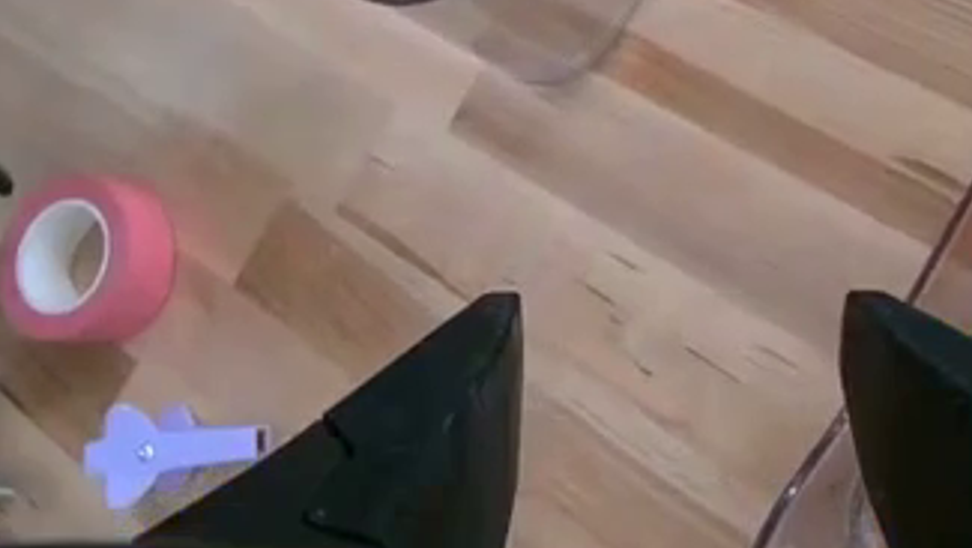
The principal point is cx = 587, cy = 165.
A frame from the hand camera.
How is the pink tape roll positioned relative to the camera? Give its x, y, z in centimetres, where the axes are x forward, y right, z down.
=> 35.2, -19.7, 5.4
